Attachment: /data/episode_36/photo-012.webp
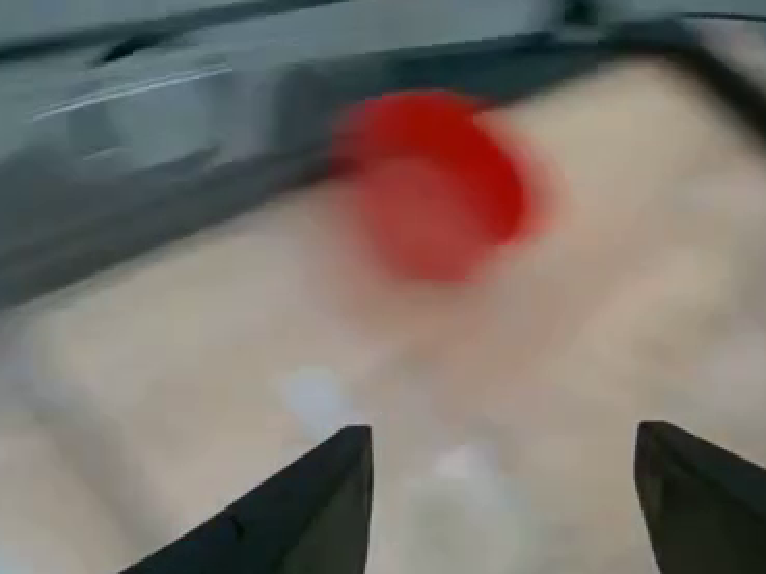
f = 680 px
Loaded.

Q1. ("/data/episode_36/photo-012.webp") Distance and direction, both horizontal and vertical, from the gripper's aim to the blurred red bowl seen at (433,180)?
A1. left: 0.6in, then up: 0.0in

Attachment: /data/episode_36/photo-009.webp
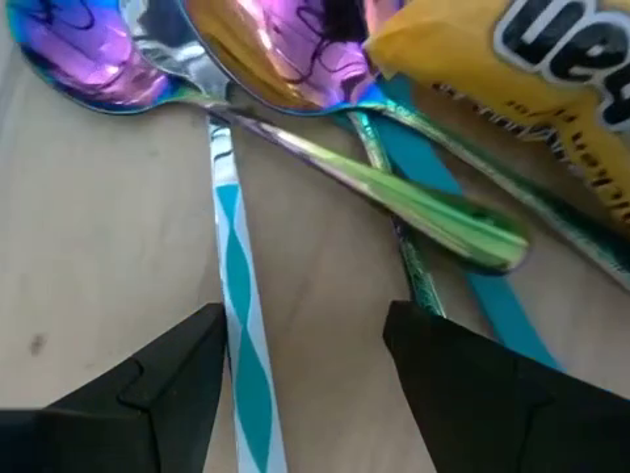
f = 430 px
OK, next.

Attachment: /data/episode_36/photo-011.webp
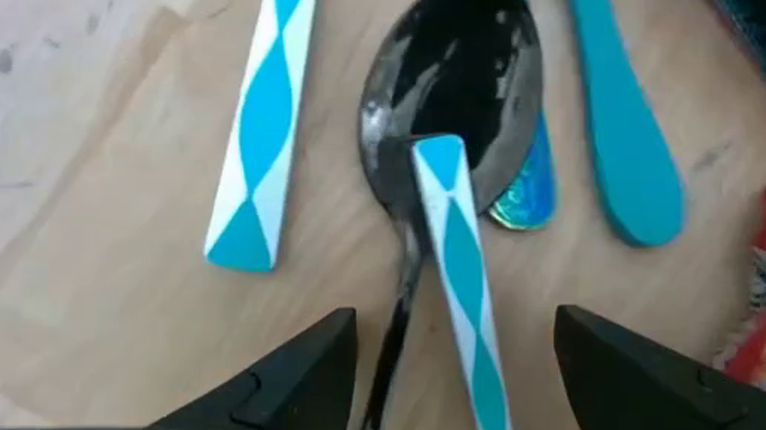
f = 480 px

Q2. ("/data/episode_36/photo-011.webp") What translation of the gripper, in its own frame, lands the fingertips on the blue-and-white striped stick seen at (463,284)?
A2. right: 0.1in, then up: 0.4in, then back: 0.2in

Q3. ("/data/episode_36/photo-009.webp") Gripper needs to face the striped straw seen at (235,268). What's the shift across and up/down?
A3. left: 0.7in, then up: 0.6in

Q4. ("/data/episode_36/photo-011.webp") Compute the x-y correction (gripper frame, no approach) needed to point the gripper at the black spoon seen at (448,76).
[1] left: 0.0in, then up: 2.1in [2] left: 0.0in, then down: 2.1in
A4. [1]

